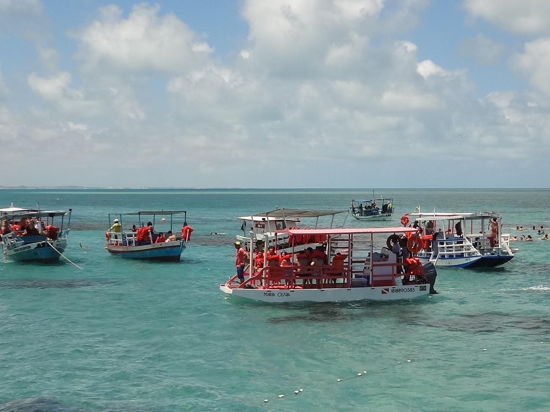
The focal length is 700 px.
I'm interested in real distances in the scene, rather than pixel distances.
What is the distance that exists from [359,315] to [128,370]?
453 inches

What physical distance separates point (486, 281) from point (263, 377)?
22.7 m

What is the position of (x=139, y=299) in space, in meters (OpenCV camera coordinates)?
(-6.68, 4.66, 34.68)

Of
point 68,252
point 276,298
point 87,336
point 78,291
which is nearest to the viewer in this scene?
point 87,336

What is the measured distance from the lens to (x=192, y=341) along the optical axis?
82.2ft

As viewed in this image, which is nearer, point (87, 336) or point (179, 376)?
point (179, 376)

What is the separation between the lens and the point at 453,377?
19747mm

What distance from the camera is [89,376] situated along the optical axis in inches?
804

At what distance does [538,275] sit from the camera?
1649 inches

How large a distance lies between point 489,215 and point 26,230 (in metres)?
31.4

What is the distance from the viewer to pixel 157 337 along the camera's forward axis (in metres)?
25.8

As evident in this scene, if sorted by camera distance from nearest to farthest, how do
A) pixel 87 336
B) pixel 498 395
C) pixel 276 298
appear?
pixel 498 395
pixel 87 336
pixel 276 298

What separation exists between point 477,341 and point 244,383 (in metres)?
9.42

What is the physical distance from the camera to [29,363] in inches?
870

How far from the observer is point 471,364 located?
69.1ft

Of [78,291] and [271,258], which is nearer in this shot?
[271,258]

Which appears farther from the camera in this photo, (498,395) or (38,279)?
(38,279)

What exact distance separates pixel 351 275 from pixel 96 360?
13.6 metres

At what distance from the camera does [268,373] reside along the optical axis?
2064 centimetres

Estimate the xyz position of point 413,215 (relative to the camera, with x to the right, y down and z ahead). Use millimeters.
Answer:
(8306, 595, 41143)

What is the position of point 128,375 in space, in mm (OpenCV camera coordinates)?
(-4307, 5010, 20458)

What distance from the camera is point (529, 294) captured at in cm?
3451

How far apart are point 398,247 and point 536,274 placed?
576 inches
